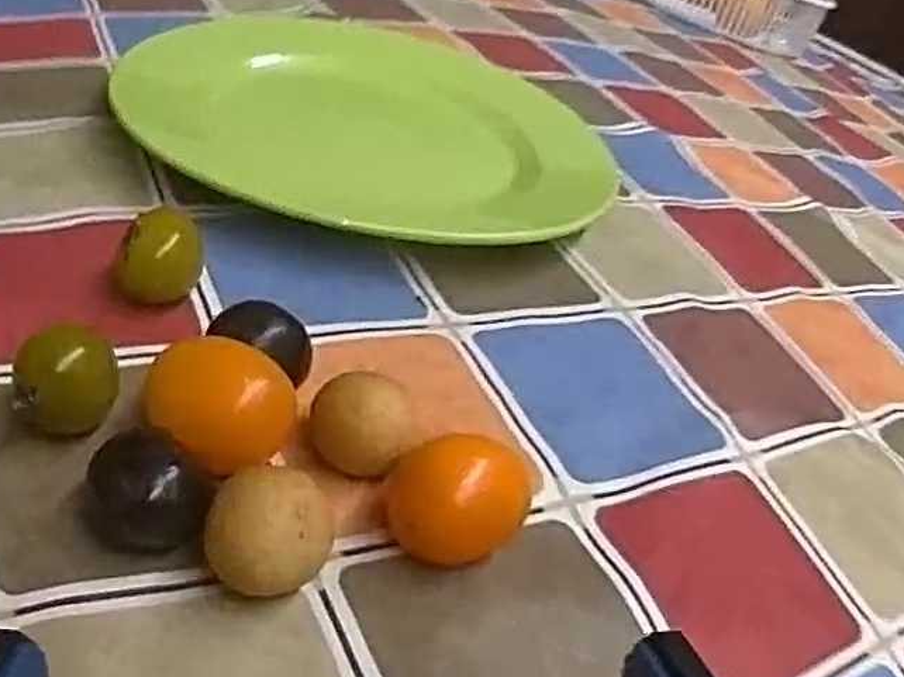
Looking at the green plate near [356, 128] and the round brown fruit near [269, 529], the camera sits closer to the round brown fruit.
The breadth of the round brown fruit near [269, 529] is about 1.1 inches.
